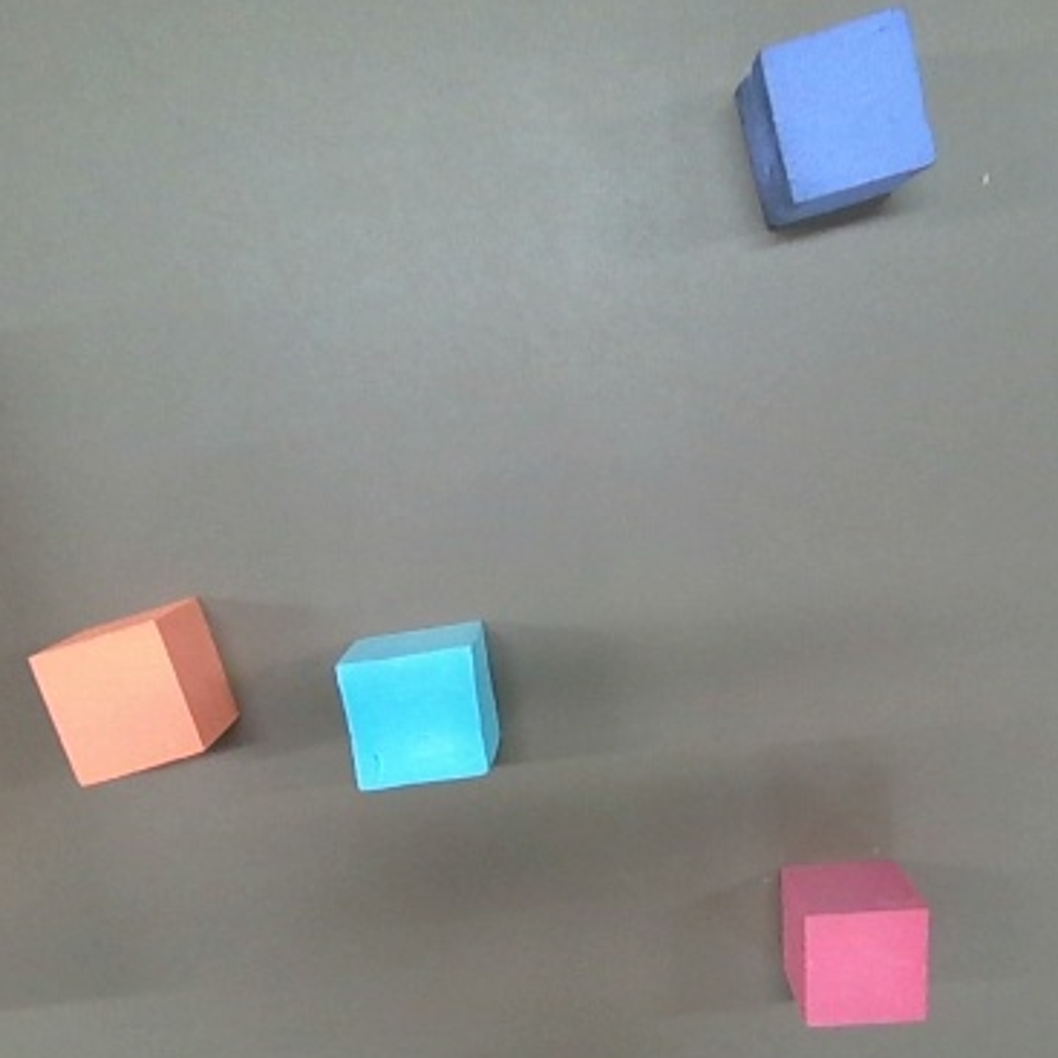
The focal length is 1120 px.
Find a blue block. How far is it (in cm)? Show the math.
Pixel: (834, 102)
Edges: (746, 143), (924, 93)
Size in the image = √((924 − 746)² + (143 − 93)²) = 185 px
Physical size ≈ 7.4 cm
Depth = focal length × physical size / size in the image = 1120 × 7.4 / 185 = 44.8 cm
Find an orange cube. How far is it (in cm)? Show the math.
Pixel: (136, 690)
Edges: (52, 721), (219, 666)
Size in the image = √((219 − 52)² + (721 − 666)²) = 176 px
Physical size ≈ 7.6 cm
Depth = focal length × physical size / size in the image = 1120 × 7.6 / 176 = 48.4 cm
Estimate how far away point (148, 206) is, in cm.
49.4
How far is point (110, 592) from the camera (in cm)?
53.7
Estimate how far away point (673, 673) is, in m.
0.551
